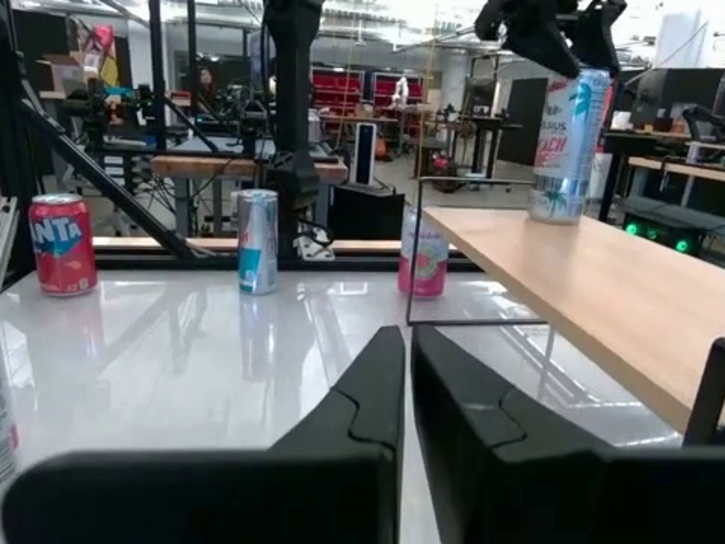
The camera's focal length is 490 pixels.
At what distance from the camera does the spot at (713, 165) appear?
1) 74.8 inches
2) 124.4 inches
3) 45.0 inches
2
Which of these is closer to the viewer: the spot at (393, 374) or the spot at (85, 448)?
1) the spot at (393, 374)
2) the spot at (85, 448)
1
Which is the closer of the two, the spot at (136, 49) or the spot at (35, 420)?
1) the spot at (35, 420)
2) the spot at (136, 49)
1
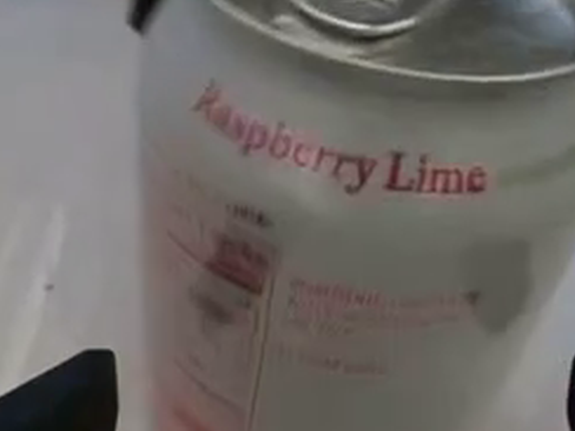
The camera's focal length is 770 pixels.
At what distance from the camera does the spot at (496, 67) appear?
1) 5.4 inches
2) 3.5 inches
2
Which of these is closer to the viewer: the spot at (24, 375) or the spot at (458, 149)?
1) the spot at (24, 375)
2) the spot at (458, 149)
2
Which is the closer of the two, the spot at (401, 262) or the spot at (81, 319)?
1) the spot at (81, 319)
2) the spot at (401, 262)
2
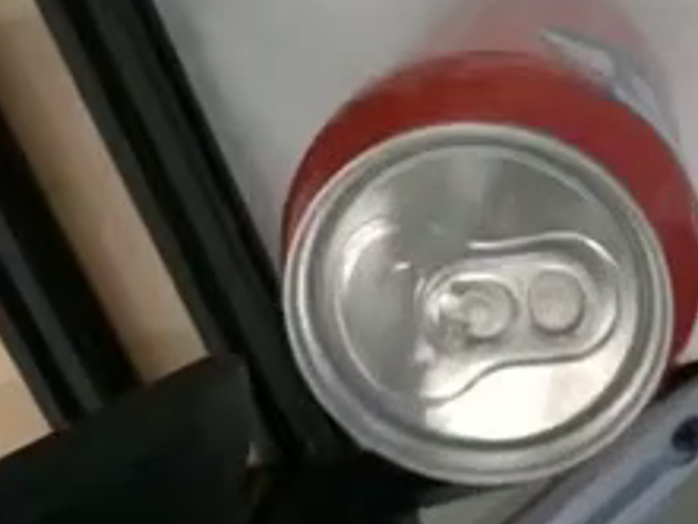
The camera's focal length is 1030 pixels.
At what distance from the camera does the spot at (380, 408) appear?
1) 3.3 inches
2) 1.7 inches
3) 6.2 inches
3
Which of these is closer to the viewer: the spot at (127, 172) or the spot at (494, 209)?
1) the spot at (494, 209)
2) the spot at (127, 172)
1
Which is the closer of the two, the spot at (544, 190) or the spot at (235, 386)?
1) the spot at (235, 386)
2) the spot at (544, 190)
1
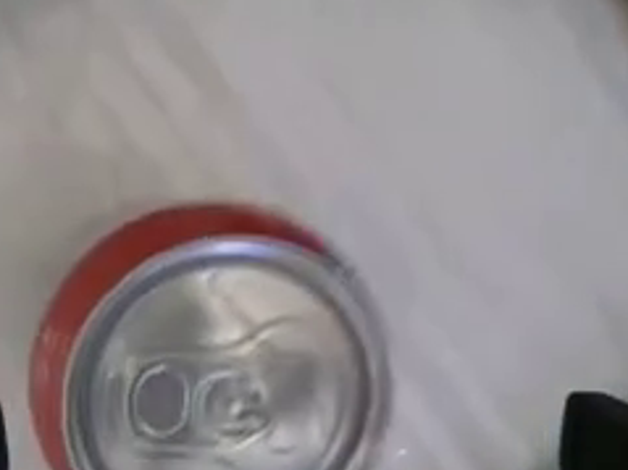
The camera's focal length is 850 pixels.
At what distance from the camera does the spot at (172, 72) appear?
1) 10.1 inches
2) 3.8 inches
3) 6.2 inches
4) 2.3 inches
1
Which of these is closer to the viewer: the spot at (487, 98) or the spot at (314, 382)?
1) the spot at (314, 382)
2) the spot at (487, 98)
1
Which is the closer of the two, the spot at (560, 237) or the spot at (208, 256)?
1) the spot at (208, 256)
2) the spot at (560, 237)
1
